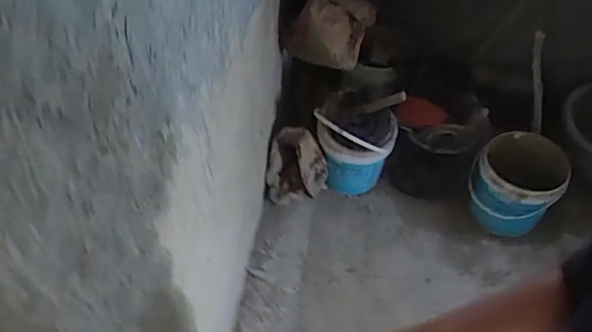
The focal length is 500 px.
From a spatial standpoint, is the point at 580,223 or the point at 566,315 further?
the point at 580,223

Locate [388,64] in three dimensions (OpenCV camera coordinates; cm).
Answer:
(31.8, -35.0, 173.4)

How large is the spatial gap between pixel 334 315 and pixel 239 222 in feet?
1.46

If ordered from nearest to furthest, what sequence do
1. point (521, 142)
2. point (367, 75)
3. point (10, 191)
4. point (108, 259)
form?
point (10, 191), point (108, 259), point (521, 142), point (367, 75)

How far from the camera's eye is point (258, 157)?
1.75 metres

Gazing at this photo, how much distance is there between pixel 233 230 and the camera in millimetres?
1465

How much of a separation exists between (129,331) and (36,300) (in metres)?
0.28

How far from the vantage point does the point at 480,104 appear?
1.62 meters

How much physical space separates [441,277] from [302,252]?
1.551 feet

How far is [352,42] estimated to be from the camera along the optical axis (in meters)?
1.60

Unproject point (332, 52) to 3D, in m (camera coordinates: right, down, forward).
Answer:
(0.119, -0.371, 1.637)

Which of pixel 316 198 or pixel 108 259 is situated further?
pixel 316 198

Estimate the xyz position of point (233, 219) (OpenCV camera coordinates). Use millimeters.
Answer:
(-177, 153, 1434)

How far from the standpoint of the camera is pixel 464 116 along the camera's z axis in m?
1.68

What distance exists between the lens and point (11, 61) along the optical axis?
45.4cm

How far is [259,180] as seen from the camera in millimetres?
1783

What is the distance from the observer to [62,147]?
54.4 centimetres

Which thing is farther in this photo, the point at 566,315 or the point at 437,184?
the point at 437,184

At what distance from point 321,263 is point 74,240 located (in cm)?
118.6

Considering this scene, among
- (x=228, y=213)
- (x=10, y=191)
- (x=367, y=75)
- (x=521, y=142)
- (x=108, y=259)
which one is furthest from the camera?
(x=367, y=75)

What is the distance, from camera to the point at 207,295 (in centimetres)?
147.5

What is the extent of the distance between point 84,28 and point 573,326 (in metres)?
0.60

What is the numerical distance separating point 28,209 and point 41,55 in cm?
15.3
